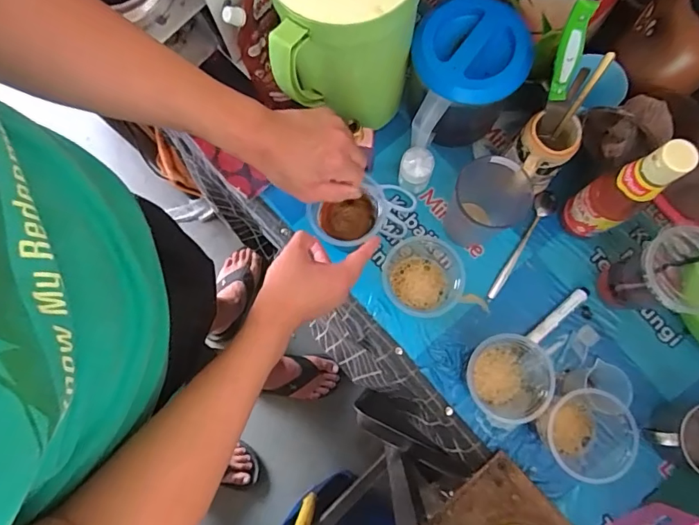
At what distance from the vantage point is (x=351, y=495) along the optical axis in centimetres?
111.7

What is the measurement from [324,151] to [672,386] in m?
0.524

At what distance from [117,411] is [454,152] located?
20.84 inches

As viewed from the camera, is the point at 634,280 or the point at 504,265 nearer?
the point at 634,280

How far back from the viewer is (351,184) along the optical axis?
0.491m

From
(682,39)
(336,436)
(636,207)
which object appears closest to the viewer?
(682,39)

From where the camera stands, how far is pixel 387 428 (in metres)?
0.954

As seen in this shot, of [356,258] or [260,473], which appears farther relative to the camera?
[260,473]

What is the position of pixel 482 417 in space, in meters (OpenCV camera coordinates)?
(0.168, 0.196, 0.599)

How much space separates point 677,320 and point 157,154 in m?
0.999

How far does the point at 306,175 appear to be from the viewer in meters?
0.452

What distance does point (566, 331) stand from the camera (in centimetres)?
61.8

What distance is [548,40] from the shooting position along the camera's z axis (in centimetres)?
58.1

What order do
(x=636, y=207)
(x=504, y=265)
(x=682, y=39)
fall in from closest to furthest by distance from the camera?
(x=682, y=39), (x=636, y=207), (x=504, y=265)

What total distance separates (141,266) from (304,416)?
1037 millimetres

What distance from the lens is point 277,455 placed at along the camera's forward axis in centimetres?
130.5

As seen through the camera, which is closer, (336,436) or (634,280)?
(634,280)

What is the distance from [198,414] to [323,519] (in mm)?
884

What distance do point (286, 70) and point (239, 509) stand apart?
1.210 meters

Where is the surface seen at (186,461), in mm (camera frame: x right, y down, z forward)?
(-114, 138, 335)

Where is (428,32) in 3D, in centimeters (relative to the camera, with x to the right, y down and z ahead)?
(9.0, -26.2, 53.0)

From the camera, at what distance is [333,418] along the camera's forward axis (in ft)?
4.213

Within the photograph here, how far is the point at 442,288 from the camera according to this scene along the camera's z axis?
0.571 metres
